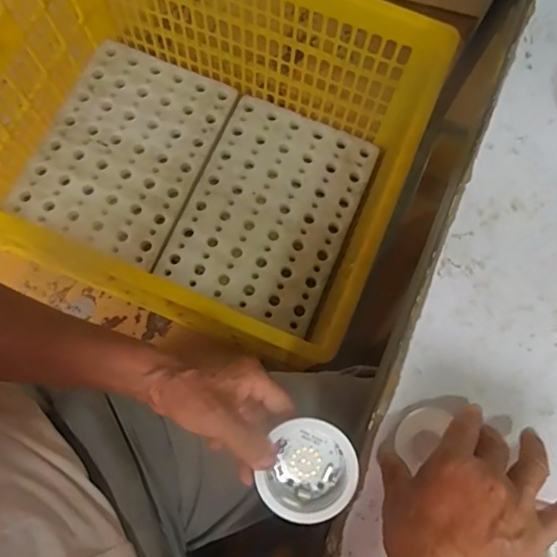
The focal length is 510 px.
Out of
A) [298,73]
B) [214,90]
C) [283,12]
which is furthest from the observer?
[214,90]

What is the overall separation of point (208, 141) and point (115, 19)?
0.375 m

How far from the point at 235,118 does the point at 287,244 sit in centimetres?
35.2

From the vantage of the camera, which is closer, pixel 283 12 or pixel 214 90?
pixel 283 12

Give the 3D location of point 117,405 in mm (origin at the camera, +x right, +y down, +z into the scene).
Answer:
(-147, 116, 469)

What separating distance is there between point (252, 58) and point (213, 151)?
0.230m

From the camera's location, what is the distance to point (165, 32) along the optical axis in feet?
4.044

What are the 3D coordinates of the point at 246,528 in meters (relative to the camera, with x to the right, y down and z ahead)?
(-0.034, 0.262, 0.537)

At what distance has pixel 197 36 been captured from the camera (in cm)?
119.2

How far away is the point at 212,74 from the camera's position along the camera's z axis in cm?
129.5

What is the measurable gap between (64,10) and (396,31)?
75.1cm

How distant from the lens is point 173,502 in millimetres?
476

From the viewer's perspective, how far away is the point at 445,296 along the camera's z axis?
16.82 inches

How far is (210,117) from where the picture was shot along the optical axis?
126.3cm

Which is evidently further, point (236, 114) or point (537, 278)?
point (236, 114)

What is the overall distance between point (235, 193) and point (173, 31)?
0.415 metres

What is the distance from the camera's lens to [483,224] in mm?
445

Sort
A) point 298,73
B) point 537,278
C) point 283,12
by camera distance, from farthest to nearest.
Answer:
1. point 298,73
2. point 283,12
3. point 537,278

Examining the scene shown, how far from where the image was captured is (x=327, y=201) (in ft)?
4.004

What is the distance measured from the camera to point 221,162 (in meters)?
1.233

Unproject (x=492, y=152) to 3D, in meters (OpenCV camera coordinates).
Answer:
(0.193, -0.114, 0.461)

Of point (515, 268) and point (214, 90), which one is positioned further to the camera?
point (214, 90)

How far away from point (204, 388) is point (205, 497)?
20.4 centimetres
